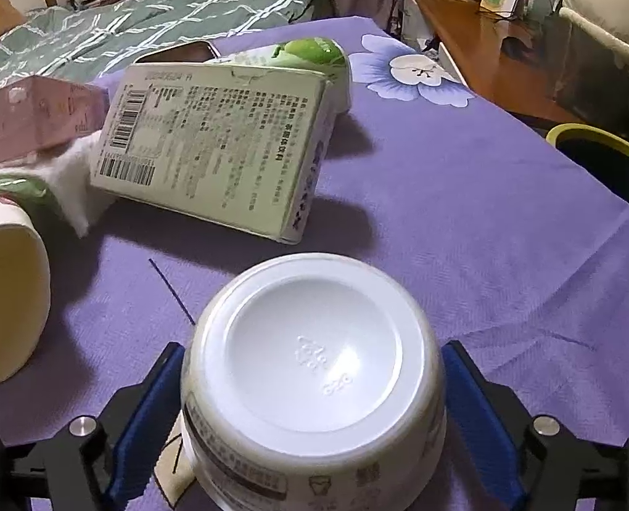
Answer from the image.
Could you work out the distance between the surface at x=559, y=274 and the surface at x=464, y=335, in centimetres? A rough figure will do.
The distance is about 7 centimetres.
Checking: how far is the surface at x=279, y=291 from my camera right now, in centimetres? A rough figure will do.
10 centimetres from the camera.
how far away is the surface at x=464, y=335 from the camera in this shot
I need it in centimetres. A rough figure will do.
About 14 centimetres.
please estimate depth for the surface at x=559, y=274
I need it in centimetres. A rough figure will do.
It's roughly 16 centimetres from the lens.
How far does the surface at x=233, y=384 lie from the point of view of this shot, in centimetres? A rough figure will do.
About 8 centimetres.
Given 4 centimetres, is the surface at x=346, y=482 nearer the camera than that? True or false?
false
